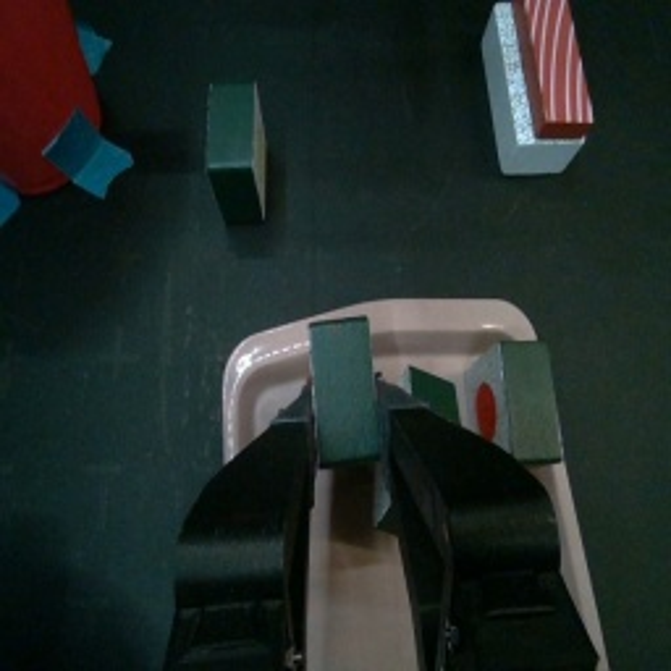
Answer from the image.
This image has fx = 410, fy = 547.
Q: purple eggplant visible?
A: no
Q: Pixel x=234, y=74 from pixel x=221, y=82, distance, in m?
A: 0.008 m
Q: Kindly provide the distance between pixel x=74, y=457 and pixel x=504, y=150. In m, please.
A: 0.240 m
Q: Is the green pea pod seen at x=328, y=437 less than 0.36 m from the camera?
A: no green pea pod visible
Q: Camera-to-plate seen at x=276, y=370 range, in m?
A: 0.187 m
